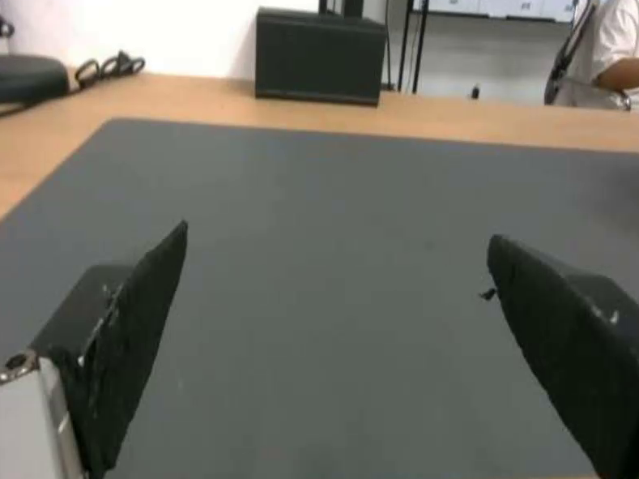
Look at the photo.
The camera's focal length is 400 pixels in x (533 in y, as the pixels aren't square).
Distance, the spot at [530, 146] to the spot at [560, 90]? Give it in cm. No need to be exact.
Roughly 185 centimeters in a straight line.
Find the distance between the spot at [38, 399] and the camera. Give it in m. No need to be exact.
About 0.07 meters.
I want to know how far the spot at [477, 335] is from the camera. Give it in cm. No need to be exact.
25 centimeters.
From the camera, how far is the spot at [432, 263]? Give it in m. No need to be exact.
Approximately 0.30 meters.
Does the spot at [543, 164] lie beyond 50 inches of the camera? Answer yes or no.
no
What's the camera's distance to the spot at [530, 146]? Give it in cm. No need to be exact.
57 centimeters or so.
